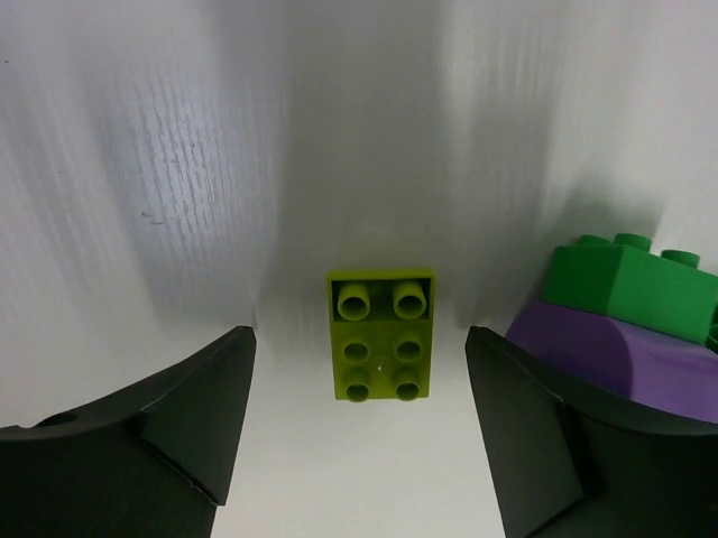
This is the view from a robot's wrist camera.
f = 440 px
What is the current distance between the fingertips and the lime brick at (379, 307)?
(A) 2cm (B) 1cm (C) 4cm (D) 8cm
A
